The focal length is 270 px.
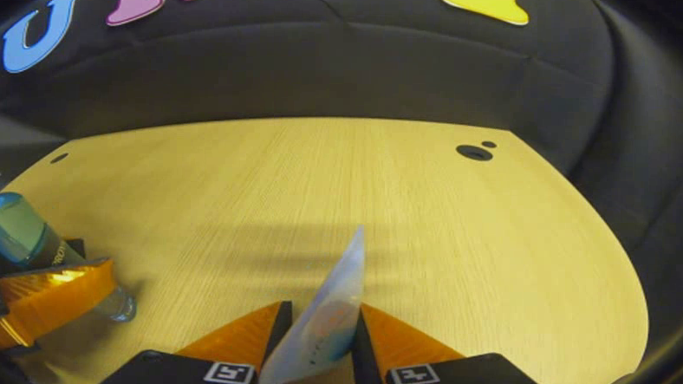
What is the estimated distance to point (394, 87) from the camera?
1.453 feet

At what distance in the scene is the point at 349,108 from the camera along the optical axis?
0.49 meters

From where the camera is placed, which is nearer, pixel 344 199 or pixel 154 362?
pixel 154 362

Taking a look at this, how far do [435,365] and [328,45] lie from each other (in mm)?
467

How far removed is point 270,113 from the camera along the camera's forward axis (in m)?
0.49

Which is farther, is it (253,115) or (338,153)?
(253,115)

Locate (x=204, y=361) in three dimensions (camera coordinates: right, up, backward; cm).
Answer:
(-4.6, -6.4, -6.0)

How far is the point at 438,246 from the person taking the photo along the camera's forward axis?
20.9 cm

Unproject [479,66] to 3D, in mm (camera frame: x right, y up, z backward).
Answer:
(271, 284, -380)

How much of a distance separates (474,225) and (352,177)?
148 mm

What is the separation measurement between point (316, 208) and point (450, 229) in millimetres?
129

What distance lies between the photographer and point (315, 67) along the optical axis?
407mm

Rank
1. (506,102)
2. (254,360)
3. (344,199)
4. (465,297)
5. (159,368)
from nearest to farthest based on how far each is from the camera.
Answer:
(159,368), (254,360), (465,297), (344,199), (506,102)

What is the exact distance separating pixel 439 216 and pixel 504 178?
169 millimetres

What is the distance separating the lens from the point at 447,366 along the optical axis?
0.06 metres

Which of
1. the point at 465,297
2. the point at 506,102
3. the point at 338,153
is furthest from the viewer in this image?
the point at 506,102

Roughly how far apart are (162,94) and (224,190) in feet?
1.18

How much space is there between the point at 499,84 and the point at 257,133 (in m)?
0.49

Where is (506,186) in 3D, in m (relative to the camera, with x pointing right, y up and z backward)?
(0.227, 0.017, -0.302)

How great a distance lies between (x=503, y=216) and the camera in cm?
24.7

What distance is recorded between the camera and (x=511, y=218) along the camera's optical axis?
0.24 metres

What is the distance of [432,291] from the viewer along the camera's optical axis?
0.17 m

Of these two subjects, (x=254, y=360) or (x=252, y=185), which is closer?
(x=254, y=360)
